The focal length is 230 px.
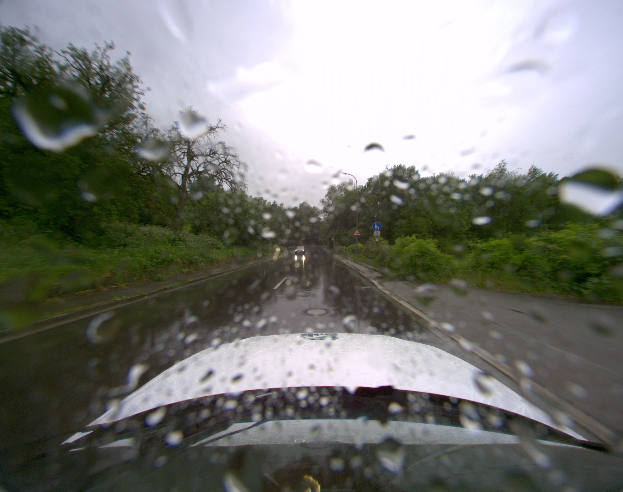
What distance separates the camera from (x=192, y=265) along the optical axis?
519 inches

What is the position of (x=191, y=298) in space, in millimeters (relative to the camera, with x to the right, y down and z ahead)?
(-7089, 3037, 13248)

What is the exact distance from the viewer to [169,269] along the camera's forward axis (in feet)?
36.1

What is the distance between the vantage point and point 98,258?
28.2 feet

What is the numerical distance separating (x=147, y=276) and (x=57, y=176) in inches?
214

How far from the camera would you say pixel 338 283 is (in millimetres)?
9342

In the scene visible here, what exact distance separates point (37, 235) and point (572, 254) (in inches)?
766

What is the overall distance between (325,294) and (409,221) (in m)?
28.0

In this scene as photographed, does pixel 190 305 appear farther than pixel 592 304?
Yes

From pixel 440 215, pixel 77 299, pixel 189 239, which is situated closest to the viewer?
pixel 77 299

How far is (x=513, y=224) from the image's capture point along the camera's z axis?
32.5 m

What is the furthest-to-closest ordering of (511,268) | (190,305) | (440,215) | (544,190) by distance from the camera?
(544,190) → (440,215) → (190,305) → (511,268)

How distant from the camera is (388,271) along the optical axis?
472 inches

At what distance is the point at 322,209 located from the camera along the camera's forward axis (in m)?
66.6

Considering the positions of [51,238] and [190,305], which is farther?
[190,305]

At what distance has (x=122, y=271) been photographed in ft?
27.0

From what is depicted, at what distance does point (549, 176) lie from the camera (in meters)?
39.4

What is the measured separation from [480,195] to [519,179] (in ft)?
17.4

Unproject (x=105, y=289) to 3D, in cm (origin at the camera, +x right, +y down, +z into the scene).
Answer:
(-686, 144, 761)

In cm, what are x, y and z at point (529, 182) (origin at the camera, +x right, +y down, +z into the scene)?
(3184, -913, 3474)

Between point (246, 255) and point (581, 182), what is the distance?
49379 millimetres

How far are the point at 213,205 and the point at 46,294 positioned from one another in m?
19.5

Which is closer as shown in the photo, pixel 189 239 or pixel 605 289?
pixel 605 289
